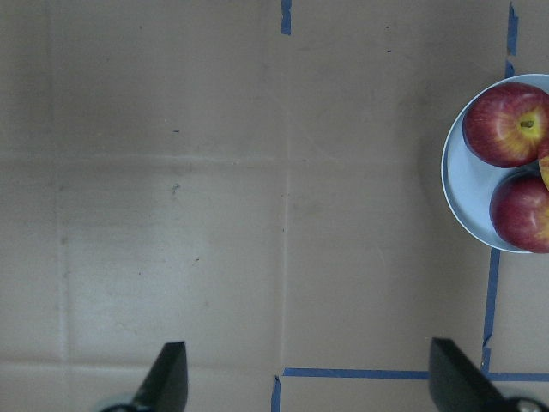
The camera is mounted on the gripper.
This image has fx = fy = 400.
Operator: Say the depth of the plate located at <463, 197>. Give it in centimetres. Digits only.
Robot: 42.0
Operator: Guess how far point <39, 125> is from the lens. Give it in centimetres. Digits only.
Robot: 42.1
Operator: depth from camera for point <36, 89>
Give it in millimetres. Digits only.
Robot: 417
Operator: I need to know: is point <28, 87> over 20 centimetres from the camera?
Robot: yes
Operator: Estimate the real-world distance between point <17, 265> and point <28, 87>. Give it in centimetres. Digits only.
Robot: 19.4
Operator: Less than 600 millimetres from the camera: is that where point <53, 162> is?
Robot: yes
